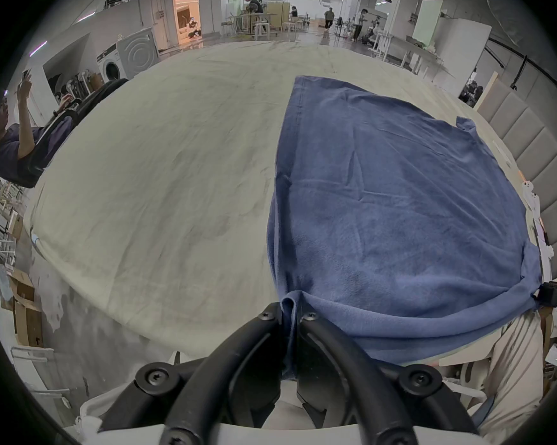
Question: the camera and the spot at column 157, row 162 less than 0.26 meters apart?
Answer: yes

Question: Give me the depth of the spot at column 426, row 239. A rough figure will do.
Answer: 15 centimeters

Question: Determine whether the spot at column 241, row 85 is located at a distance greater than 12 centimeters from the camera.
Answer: yes

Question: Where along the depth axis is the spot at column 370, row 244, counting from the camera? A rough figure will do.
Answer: 14 centimeters

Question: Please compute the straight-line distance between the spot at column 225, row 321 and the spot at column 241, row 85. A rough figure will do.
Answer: 37 centimeters

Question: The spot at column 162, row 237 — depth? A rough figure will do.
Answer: 15 centimeters

